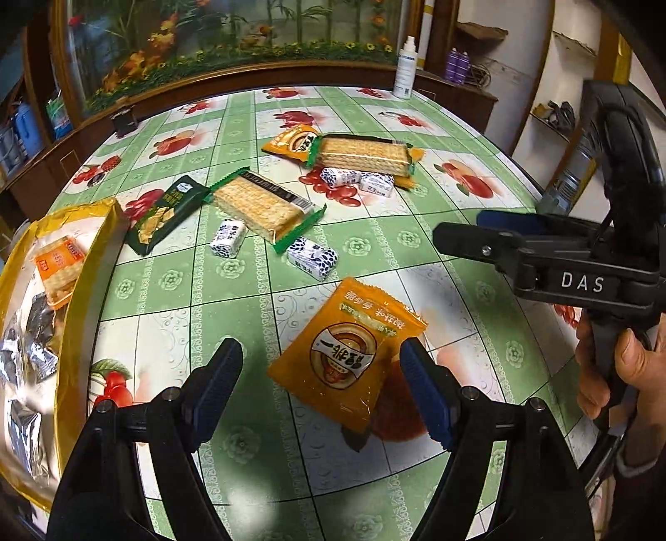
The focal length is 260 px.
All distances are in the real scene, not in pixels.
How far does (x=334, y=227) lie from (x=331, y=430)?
0.510ft

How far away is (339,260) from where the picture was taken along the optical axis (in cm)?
19.5

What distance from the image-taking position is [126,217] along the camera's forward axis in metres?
0.205

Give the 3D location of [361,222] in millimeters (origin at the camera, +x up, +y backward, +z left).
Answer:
(44, -218, -35)

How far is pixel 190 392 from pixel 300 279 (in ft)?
0.397

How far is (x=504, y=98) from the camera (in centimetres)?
97.3

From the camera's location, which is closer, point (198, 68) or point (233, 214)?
point (233, 214)

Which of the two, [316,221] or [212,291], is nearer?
[212,291]

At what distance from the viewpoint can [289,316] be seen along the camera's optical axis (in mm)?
166

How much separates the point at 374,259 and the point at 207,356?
139mm

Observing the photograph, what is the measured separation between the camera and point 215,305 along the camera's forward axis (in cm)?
16.7

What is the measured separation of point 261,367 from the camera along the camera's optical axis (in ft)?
0.473

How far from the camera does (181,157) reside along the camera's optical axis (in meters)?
0.293

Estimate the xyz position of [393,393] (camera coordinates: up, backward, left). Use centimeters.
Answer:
(-7.2, -13.6, -4.4)

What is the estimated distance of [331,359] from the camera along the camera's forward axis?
14.3 cm

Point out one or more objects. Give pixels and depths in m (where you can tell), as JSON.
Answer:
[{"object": "orange snack pouch", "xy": [346, 353], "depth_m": 0.144}, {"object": "clear-wrap cracker sleeve", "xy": [262, 206]}, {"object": "yellow tray", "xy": [89, 266]}, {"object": "orange cracker pack", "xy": [59, 268]}]

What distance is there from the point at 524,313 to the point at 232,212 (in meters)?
0.273

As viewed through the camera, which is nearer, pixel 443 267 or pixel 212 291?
pixel 212 291
